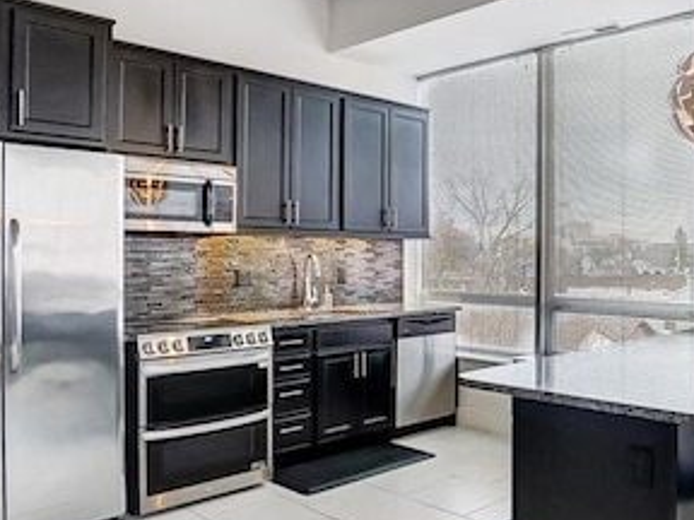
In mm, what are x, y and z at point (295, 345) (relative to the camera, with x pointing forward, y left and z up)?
(4559, 296, -533)

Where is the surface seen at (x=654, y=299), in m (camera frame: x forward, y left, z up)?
(4.54, -2.05, -0.27)

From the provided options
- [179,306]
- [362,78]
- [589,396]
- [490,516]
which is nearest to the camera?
[589,396]

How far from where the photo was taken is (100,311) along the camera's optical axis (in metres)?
3.67

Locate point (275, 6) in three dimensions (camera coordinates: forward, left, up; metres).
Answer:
(5.20, 0.48, 1.82)

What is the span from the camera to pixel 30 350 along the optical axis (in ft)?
11.4

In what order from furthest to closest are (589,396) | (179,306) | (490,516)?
(179,306) > (490,516) > (589,396)

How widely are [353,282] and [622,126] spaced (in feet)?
7.79

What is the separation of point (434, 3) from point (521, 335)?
2502mm

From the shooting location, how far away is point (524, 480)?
260 centimetres

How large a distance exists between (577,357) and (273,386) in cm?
208

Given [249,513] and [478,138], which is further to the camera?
[478,138]

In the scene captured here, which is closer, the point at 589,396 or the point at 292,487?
the point at 589,396

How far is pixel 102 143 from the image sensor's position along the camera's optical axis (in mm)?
3770

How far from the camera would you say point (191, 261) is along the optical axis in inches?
192

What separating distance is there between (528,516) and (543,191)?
306 cm

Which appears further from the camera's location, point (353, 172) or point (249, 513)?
point (353, 172)

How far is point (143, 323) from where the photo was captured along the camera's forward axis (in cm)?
457

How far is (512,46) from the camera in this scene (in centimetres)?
515

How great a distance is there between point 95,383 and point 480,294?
304 cm

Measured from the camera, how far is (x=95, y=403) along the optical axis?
12.0ft

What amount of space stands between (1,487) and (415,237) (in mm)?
3367

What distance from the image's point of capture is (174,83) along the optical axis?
4365 millimetres
